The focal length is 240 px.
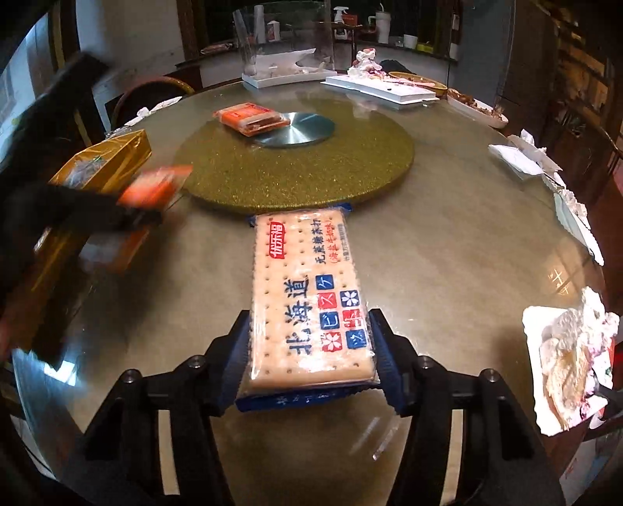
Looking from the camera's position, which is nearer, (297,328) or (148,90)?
(297,328)

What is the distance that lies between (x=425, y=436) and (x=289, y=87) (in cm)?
61.3

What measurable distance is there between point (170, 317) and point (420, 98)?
23.94 inches

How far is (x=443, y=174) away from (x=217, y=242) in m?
0.273

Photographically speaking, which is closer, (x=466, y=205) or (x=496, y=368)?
(x=496, y=368)

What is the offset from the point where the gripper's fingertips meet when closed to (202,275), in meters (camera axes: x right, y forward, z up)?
(-0.088, 0.053, 0.021)

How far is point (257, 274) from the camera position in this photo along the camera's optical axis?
4.83 inches

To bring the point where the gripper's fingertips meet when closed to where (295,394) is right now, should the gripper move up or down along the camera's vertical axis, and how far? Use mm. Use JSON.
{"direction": "down", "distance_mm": 24}

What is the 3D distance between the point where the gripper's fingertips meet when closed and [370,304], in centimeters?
5.4

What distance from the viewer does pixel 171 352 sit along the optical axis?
143 mm

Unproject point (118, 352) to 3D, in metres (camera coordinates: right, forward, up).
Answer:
(-0.156, 0.138, -0.078)

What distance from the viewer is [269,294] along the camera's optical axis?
115 millimetres

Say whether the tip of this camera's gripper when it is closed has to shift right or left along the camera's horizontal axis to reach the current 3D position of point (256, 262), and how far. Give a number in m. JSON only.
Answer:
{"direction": "left", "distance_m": 0.029}

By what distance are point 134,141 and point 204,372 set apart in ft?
0.993

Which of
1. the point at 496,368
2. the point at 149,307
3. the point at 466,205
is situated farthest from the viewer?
the point at 466,205

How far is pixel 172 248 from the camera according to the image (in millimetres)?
201

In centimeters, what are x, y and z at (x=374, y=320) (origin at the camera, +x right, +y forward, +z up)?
(3.1, 10.6, -2.9)

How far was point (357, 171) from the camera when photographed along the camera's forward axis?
0.741 feet

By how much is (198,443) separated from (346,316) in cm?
8.1

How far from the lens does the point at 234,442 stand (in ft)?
0.356

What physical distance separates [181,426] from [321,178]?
216mm

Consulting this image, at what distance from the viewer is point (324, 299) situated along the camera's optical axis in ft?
0.368

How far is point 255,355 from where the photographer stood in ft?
0.315

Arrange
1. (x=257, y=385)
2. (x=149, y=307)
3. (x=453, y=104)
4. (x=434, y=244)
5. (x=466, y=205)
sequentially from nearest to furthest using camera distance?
(x=257, y=385) → (x=149, y=307) → (x=434, y=244) → (x=466, y=205) → (x=453, y=104)

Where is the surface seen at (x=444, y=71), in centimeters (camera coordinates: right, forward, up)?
(96.7, 111.6, 132.5)

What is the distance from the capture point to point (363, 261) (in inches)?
7.29

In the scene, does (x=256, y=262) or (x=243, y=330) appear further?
(x=256, y=262)
